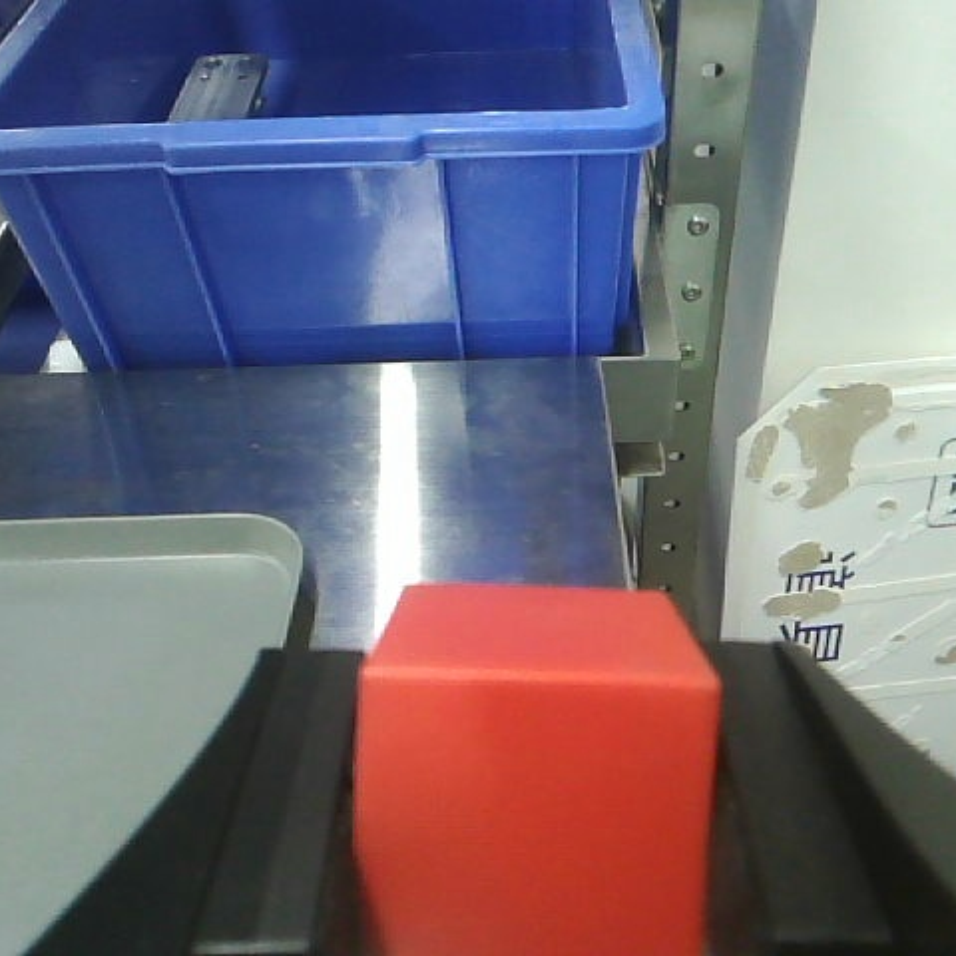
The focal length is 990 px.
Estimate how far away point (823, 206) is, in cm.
75.5
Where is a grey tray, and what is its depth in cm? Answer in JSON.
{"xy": [72, 656], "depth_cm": 39.4}
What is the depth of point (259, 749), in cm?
9.0
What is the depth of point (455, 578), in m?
0.425
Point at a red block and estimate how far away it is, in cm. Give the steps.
Location: (532, 791)
Endpoints: (357, 770), (714, 770)
Apparent size = 714 - 357 = 357 px
Physical size ≈ 3.2 cm
Depth = focal length × physical size / apparent size = 990 × 3.2 / 357 = 8.9 cm
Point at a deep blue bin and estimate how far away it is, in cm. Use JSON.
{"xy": [427, 194], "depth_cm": 49.4}
